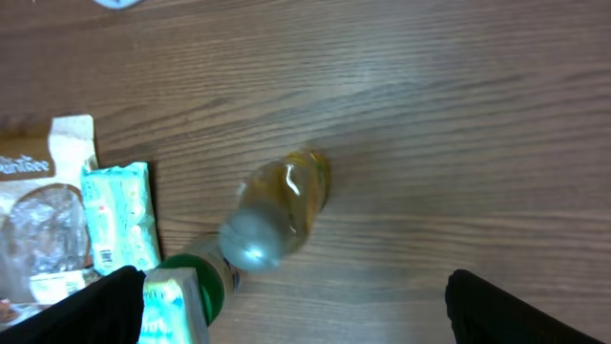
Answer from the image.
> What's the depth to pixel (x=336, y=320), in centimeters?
Depth: 31.4 cm.
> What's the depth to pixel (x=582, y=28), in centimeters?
Depth: 24.5 cm.
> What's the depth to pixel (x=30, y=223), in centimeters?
Depth: 32.7 cm.
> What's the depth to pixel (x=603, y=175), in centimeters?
Depth: 25.6 cm.
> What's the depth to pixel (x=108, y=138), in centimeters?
Depth: 33.4 cm.
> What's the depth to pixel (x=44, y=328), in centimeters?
Depth: 6.0 cm.
